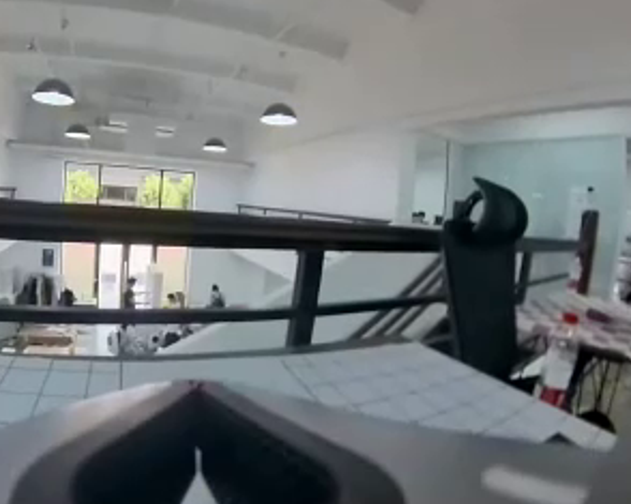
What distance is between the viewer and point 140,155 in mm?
4796

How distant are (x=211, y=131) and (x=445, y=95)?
3.837 metres

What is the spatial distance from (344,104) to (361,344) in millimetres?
4663

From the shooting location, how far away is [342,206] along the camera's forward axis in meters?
5.120

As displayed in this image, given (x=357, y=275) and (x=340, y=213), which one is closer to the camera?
(x=357, y=275)

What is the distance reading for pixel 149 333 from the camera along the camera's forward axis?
3350mm

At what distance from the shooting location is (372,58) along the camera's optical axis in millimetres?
4332

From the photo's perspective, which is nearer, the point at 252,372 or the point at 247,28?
the point at 252,372

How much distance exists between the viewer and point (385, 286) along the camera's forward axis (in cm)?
306.4

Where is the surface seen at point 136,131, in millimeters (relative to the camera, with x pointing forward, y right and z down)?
(4757, -2981, -2125)

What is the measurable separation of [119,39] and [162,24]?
730mm

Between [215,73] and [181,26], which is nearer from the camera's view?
[181,26]

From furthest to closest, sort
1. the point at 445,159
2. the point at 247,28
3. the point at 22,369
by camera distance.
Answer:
1. the point at 445,159
2. the point at 247,28
3. the point at 22,369

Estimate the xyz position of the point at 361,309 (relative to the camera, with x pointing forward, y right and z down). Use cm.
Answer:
(102.3, 14.1, 17.3)

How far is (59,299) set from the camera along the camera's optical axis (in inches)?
165.83

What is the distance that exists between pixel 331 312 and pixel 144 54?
475.3 cm

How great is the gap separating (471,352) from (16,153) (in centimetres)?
627.5

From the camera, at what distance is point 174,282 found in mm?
5010

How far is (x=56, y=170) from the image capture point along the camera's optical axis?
4.083 m

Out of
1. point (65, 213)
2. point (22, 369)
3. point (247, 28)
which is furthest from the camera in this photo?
point (247, 28)

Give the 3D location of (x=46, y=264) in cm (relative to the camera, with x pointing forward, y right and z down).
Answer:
(416.6, -442.8, 31.3)

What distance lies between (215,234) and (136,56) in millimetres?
4640

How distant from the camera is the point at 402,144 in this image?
468.1 centimetres
